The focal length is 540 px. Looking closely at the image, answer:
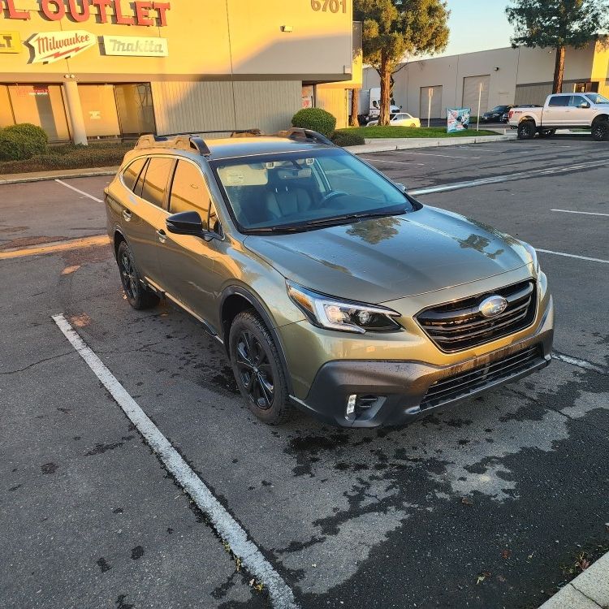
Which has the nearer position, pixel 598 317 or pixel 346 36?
pixel 598 317

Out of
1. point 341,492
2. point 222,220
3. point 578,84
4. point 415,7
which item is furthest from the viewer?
point 578,84

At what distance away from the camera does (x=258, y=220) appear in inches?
153

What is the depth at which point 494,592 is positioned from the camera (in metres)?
2.31

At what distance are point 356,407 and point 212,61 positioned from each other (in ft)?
77.1

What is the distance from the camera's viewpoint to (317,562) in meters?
2.51

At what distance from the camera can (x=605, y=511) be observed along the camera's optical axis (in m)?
2.71

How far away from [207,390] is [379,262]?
1.74 meters

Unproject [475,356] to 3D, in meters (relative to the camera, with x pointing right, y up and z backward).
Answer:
(0.96, -0.29, -3.05)

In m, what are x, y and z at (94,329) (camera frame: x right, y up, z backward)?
(-2.13, -0.25, -5.51)

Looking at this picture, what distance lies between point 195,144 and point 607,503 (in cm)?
375

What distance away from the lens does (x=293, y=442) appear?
136 inches

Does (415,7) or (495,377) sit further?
(415,7)

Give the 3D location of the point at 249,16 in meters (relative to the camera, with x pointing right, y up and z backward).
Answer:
(-2.40, 12.59, -23.75)

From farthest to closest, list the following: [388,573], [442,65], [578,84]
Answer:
[442,65] > [578,84] > [388,573]

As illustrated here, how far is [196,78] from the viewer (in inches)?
914

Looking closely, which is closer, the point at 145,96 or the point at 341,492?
the point at 341,492

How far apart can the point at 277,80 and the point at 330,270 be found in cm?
2453

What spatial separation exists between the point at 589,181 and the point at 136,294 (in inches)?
477

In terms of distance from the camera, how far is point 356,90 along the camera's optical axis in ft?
128

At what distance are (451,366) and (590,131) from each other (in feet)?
92.1

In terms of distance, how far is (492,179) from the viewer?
1444 centimetres

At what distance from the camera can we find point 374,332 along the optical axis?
9.59ft
